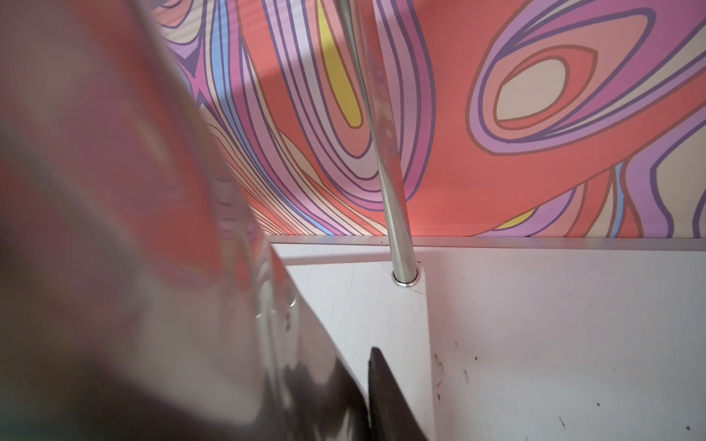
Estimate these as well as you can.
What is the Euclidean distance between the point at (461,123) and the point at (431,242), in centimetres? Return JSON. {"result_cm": 17.3}
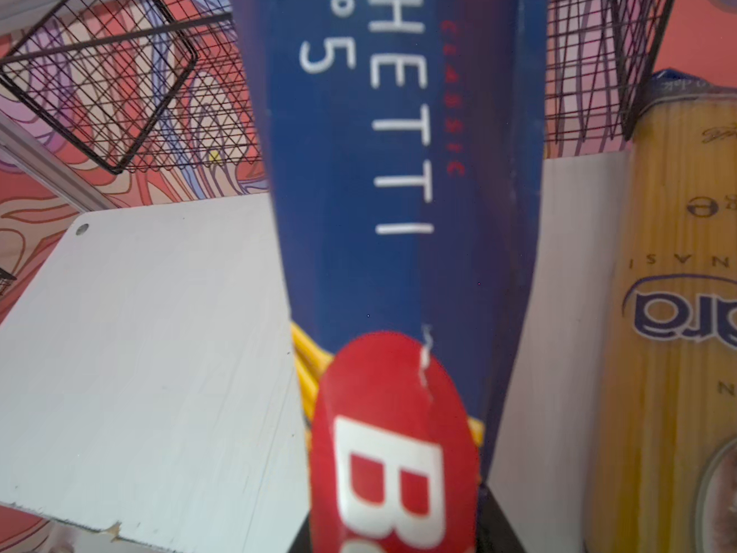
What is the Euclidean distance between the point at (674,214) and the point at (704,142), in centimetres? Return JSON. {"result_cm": 3.7}
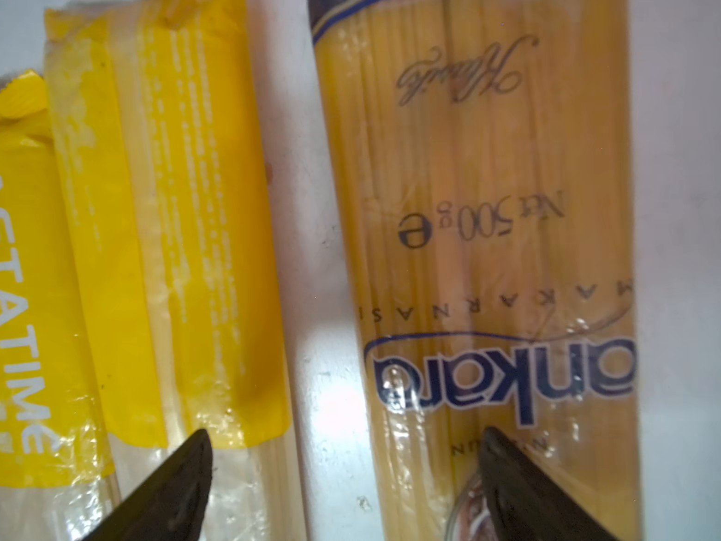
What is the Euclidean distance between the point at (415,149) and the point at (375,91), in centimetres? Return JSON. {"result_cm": 1.8}
